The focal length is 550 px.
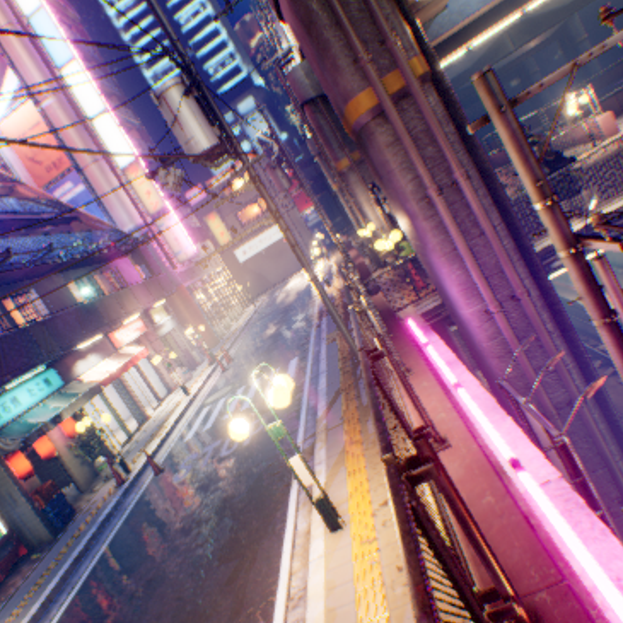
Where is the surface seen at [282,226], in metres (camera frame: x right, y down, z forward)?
(-0.77, -1.99, 13.40)

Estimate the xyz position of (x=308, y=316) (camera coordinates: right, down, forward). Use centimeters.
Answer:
(-29, 36, 2672)

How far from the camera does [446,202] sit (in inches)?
442

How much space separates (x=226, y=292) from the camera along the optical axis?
4648cm

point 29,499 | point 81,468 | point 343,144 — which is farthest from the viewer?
point 343,144

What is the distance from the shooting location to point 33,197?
28435 millimetres

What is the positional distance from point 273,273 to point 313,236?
5676 mm

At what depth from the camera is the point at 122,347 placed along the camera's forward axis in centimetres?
2300

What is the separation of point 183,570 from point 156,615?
967 millimetres

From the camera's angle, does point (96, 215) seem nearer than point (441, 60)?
No

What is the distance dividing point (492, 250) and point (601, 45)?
554cm

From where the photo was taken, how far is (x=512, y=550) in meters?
3.74

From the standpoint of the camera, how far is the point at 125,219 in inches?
1317

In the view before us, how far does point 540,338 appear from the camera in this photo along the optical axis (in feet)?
37.1

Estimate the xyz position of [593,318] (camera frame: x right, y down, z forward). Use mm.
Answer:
(2831, 109, 5993)

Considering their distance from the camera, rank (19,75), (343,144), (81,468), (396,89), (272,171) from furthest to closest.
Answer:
(19,75), (272,171), (343,144), (81,468), (396,89)

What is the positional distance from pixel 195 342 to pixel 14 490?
20123 mm

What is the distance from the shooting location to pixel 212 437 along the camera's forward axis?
15.4 meters

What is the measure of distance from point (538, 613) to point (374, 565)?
310 cm

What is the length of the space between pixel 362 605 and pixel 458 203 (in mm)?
7982

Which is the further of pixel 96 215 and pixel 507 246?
pixel 96 215

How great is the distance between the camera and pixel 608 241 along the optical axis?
17.5 ft

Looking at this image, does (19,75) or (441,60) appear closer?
(441,60)
